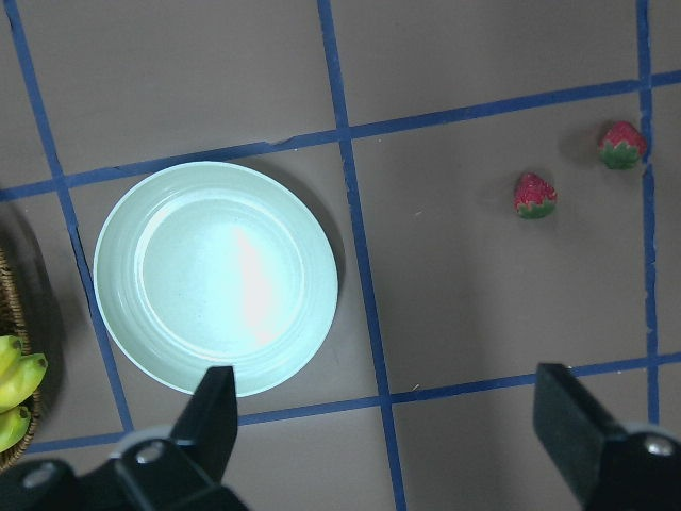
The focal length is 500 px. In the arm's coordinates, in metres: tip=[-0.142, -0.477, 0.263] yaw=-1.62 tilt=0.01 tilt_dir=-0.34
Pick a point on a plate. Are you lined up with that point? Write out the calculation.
Plate: at (214, 274)
Where the gripper would land: (369, 237)
Offset right in the picture ≈ -0.131 m
Offset up in the picture ≈ -0.029 m
Picture right, in the arm's axes = (cos(yaw), sin(yaw)) = (cos(-1.62), sin(-1.62)) = (-0.049, -0.999)
Picture up, in the arm's axes = (-sin(yaw), cos(yaw)) = (0.999, -0.049)
Move = offset right × picture right + offset up × picture up = -0.131 × (-0.049, -0.999) + (-0.029) × (0.999, -0.049) = (-0.023, 0.132) m
New position = tip + move = (-0.142, -0.477) + (-0.023, 0.132) = (-0.165, -0.345) m
Distance to move = √((-0.023)² + 0.132²) = 0.134 m
Lined up (within 0.02 m)? 0.134 ≥ 0.02, so no
